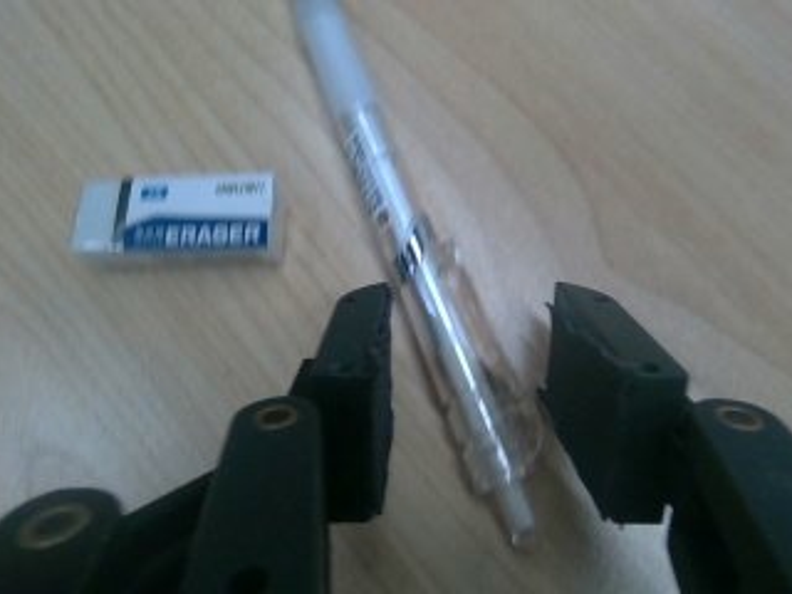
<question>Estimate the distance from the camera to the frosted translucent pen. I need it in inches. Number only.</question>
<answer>4.3</answer>
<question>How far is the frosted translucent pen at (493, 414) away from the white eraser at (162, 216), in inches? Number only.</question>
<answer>3.2</answer>
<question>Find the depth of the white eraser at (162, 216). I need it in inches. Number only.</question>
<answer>4.5</answer>
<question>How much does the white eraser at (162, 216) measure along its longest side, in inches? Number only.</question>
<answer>1.7</answer>
